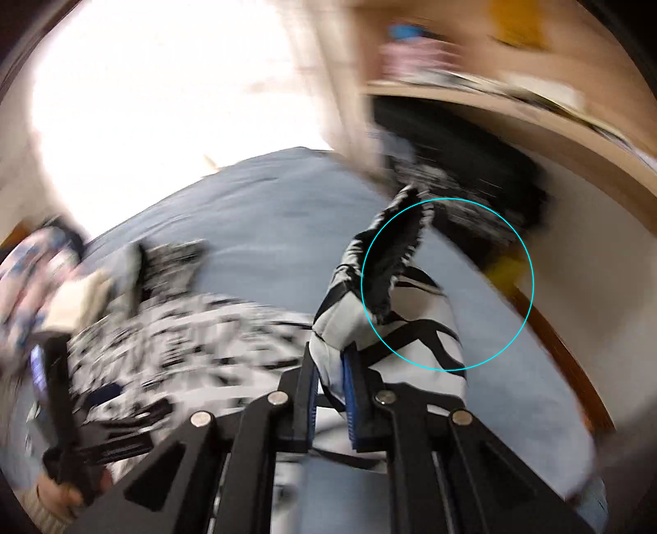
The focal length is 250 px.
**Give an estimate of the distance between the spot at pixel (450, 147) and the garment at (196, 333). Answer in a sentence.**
From the spot at pixel (450, 147) to the garment at (196, 333) it is 0.782 m.

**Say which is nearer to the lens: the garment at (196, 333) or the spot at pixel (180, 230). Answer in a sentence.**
Checking the garment at (196, 333) against the spot at pixel (180, 230), the one with less depth is the garment at (196, 333).

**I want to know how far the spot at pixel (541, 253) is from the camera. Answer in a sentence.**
By my estimate, the spot at pixel (541, 253) is 0.604 m from the camera.

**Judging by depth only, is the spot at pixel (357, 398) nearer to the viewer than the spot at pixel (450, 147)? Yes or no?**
Yes

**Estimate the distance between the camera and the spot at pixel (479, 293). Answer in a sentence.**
From the viewpoint of this photo, the spot at pixel (479, 293) is 0.345 m away.

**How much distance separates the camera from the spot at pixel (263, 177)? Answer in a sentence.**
Relative to the camera, the spot at pixel (263, 177) sits at a depth of 0.830 m.

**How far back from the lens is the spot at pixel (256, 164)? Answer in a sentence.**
In camera coordinates, the spot at pixel (256, 164) has a depth of 0.962 m.

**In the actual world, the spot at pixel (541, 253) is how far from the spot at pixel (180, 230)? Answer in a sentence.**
The 3D distance between the spot at pixel (541, 253) and the spot at pixel (180, 230) comes to 1.185 m.

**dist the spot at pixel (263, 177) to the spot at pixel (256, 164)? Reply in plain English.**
Straight-line distance, the spot at pixel (263, 177) to the spot at pixel (256, 164): 0.197 m.

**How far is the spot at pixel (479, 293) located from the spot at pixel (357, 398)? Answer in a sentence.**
Going straight from the spot at pixel (479, 293) to the spot at pixel (357, 398) covers 0.347 m.

